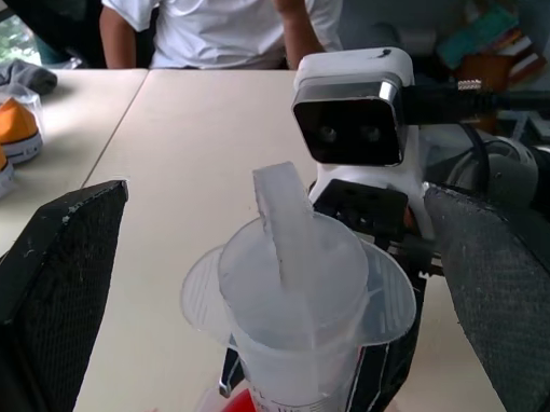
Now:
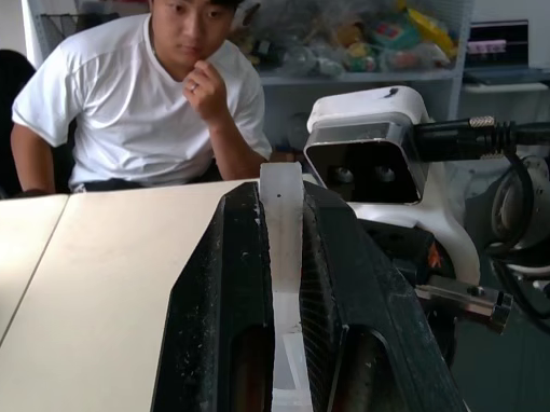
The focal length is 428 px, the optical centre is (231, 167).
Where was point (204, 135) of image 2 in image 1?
[278, 30]
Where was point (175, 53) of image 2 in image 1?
out of view
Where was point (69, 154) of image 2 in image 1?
[150, 41]
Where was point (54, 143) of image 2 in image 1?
[138, 28]
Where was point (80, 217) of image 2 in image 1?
[157, 87]
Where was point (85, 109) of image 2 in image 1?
out of view
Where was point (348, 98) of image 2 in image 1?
moved
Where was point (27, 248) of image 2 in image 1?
[113, 107]
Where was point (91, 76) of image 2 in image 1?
out of view
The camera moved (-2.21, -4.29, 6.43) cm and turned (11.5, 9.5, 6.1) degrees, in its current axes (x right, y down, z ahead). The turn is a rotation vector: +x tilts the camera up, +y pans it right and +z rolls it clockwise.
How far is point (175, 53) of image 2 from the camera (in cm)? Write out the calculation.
Match in image 1: out of view, so can't triangulate
Depth by eye ≈ 86.3 cm
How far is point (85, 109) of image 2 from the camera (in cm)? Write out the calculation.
Match in image 1: out of view, so can't triangulate
Depth by eye ≈ 92.6 cm
